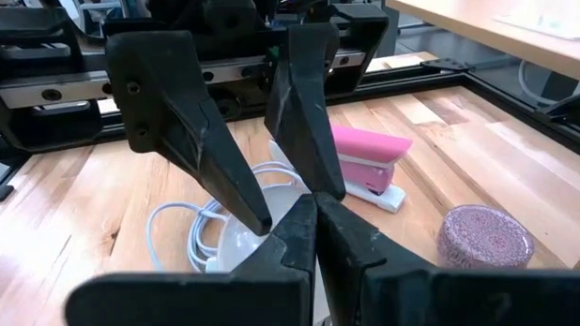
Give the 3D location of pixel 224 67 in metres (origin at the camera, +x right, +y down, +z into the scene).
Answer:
(-0.029, -0.042, 0.135)

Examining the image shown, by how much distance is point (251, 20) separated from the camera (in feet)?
0.435

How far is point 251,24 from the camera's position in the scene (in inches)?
5.28

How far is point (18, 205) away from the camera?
35.1 cm

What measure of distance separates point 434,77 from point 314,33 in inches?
17.17

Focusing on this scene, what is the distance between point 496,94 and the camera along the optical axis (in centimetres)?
44.5

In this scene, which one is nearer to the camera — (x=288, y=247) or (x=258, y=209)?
(x=288, y=247)

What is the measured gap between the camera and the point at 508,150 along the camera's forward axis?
1.196 feet

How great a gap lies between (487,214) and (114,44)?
0.269 m

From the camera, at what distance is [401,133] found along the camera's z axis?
41.0 cm

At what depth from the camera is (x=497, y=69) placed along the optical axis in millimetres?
509

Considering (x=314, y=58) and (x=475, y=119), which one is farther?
(x=475, y=119)

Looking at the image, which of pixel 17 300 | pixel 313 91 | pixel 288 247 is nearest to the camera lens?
pixel 288 247

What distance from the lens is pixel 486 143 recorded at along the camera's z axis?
0.377 m

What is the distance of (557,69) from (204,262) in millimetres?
528

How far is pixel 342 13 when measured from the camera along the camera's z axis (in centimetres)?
14.9

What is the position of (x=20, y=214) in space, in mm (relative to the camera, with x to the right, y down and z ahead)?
(-304, 58, 339)

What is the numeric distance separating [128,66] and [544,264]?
0.317 m

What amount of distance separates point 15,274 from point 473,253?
1.271ft

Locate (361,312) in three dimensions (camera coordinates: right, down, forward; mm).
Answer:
(15, 31, 63)

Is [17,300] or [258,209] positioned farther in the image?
[17,300]

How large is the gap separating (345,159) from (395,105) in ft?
0.744

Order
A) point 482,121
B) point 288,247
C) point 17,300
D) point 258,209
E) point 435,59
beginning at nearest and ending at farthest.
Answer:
1. point 288,247
2. point 258,209
3. point 17,300
4. point 482,121
5. point 435,59
